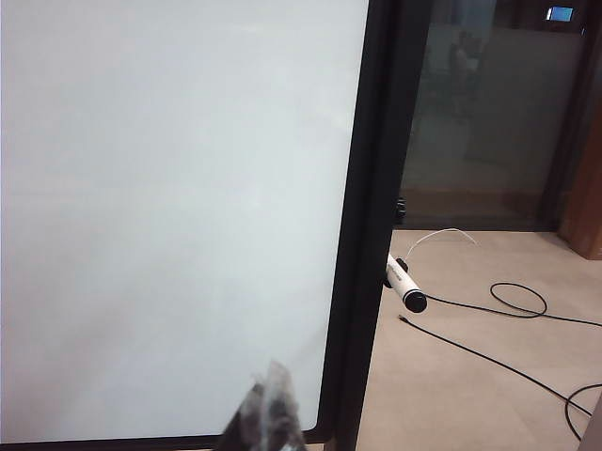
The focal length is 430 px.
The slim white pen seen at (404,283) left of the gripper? Nope.
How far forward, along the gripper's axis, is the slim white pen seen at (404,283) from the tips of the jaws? Around 17.7 centimeters.
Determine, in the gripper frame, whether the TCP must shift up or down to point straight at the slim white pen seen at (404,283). Down.
